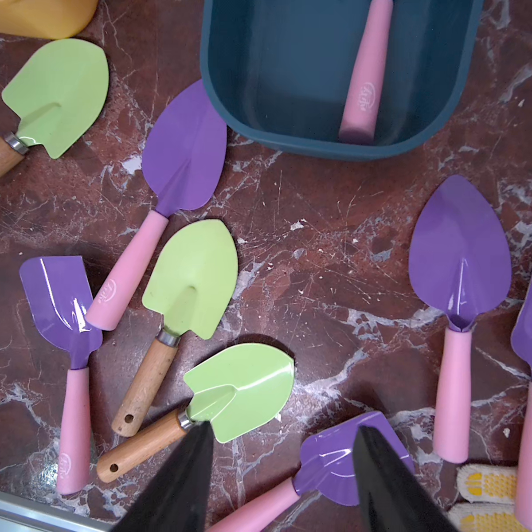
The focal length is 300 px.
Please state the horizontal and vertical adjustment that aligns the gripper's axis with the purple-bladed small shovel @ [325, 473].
Shift 3.8 centimetres right and 18.7 centimetres down.
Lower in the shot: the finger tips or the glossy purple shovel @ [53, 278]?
The finger tips are lower in the shot.
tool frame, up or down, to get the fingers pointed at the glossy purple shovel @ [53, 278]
You'd move down.
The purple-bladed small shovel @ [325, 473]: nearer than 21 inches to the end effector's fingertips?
Yes.
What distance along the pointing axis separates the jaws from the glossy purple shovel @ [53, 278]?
About 17.2 centimetres.
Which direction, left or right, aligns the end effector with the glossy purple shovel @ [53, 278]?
Pretty sure it's left.
